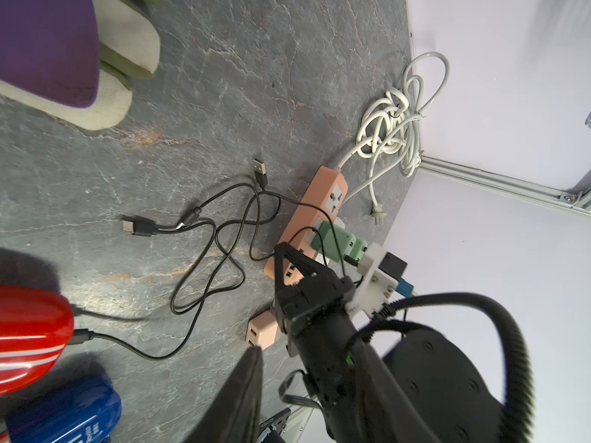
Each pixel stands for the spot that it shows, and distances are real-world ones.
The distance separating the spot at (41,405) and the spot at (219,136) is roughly 0.214m.
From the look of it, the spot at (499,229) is 0.675m from the camera.
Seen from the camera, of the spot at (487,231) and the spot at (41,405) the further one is the spot at (487,231).
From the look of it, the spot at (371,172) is 0.449m from the camera.
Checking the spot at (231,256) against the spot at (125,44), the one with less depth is the spot at (125,44).
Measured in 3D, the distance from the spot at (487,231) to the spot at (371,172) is 0.484m.
